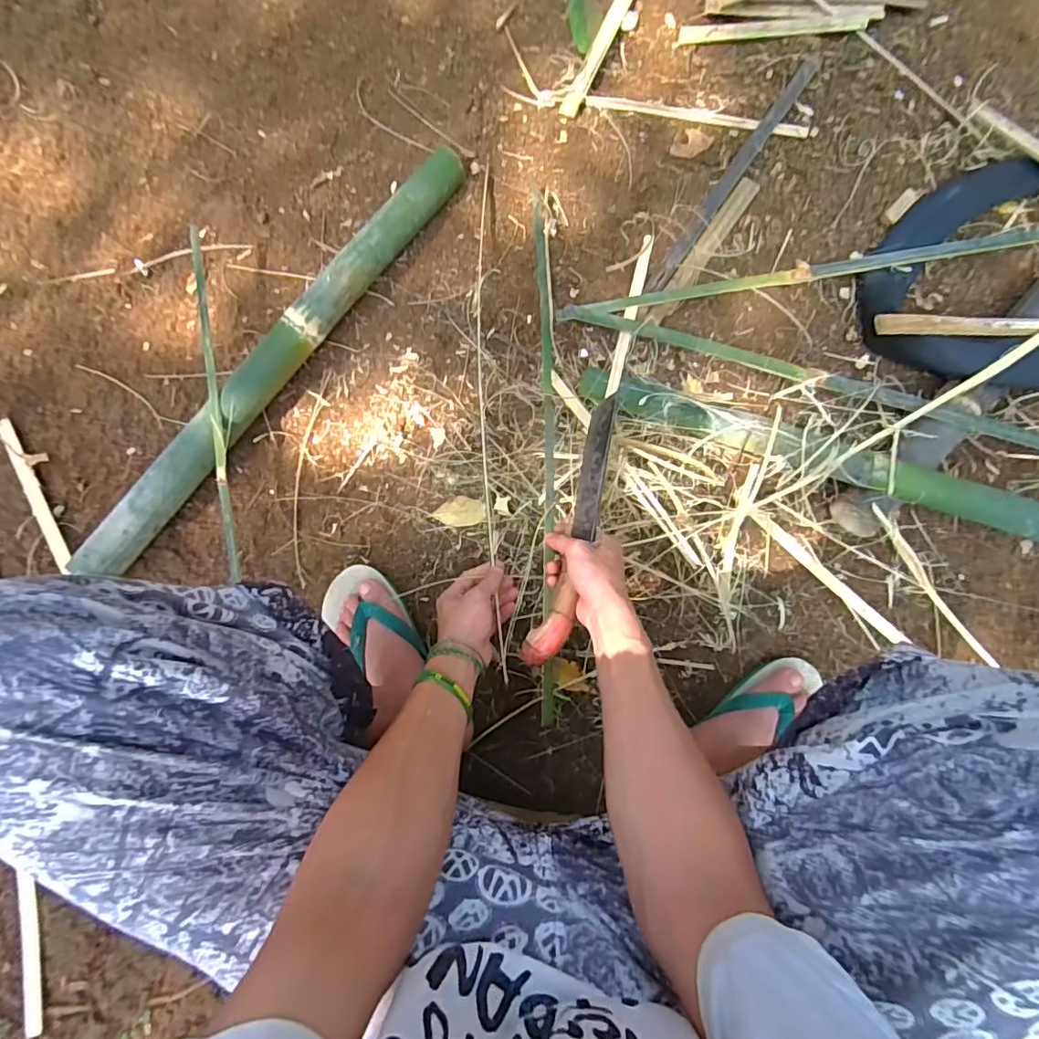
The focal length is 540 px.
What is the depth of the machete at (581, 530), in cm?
62.9
